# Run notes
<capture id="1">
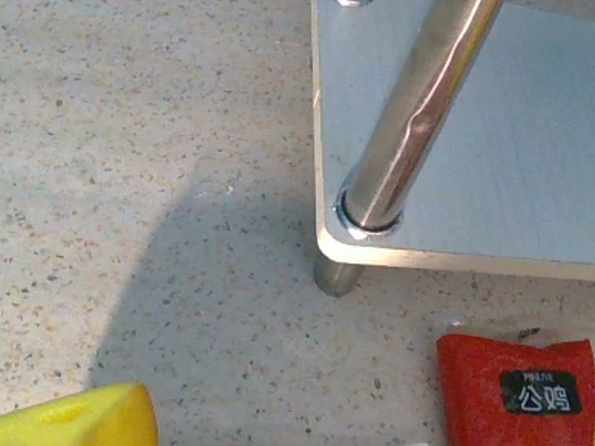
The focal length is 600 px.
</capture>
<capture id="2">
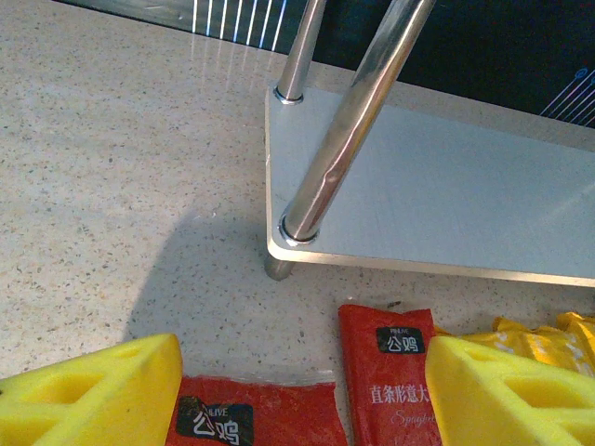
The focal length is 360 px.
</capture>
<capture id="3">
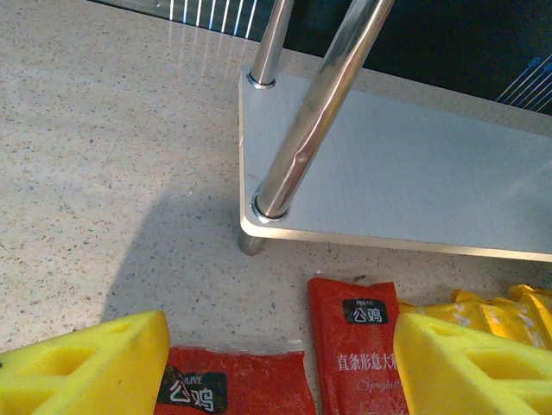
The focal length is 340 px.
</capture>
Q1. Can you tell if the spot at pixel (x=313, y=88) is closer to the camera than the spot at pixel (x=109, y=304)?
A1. Yep.

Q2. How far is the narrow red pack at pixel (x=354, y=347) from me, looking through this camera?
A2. 10.2 inches.

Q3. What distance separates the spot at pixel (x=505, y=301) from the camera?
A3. 13.4 inches.

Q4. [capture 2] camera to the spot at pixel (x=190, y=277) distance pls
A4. 11.5 inches.

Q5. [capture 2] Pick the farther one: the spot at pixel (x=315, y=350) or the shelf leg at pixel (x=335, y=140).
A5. The spot at pixel (x=315, y=350).

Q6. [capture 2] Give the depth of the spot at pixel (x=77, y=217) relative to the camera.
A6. 11.5 inches.

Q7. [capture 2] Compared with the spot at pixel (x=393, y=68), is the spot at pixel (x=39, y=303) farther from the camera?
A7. Yep.

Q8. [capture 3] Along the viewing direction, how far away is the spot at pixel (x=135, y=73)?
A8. 15.4 inches.

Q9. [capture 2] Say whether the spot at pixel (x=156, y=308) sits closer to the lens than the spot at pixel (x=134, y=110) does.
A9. Yep.

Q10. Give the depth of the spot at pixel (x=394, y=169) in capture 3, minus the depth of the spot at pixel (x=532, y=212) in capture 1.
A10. 2.0 inches.

